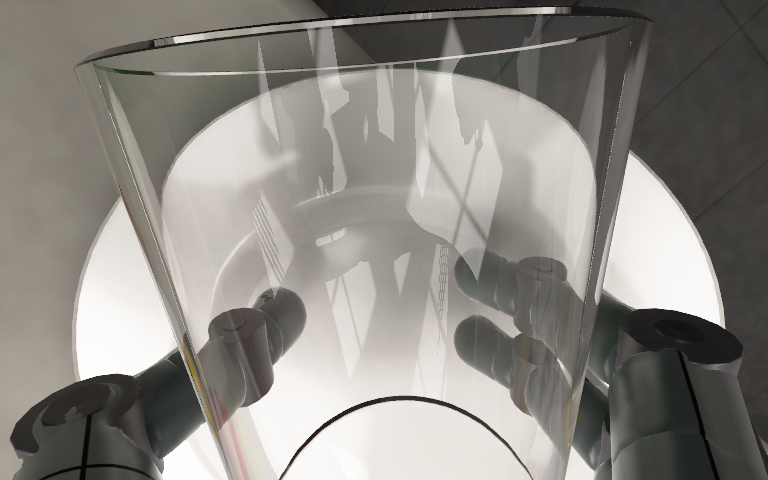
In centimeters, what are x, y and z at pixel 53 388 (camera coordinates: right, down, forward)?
(-14.0, 6.3, 16.8)

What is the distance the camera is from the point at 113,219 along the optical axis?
0.12 metres

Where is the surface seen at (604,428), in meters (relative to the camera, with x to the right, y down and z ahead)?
(0.045, 0.038, 0.080)

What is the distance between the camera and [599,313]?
8.0cm

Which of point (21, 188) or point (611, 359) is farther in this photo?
point (21, 188)

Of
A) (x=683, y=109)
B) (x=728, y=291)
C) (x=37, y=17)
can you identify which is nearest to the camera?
(x=37, y=17)

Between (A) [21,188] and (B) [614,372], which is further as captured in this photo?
(A) [21,188]

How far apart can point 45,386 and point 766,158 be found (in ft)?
4.66

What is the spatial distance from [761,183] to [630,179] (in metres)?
1.29

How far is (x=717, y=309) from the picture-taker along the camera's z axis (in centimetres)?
12.9

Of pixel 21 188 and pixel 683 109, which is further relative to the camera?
pixel 683 109

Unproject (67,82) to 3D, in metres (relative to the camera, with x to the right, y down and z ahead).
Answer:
(-0.101, -0.050, 0.126)

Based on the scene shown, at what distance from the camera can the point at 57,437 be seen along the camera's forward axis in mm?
66

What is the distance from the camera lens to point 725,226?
1.06 meters

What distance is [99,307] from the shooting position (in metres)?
0.13

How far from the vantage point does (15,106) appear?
12.9cm

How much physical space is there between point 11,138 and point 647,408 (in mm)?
188

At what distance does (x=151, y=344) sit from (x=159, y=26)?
0.345 feet

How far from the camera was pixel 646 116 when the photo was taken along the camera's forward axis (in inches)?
38.38

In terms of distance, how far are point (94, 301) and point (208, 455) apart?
0.08 m

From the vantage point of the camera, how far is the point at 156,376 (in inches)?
3.25

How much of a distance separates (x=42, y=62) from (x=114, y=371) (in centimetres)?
10.6

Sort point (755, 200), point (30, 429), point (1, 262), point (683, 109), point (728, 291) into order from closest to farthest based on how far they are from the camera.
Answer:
1. point (30, 429)
2. point (1, 262)
3. point (683, 109)
4. point (755, 200)
5. point (728, 291)
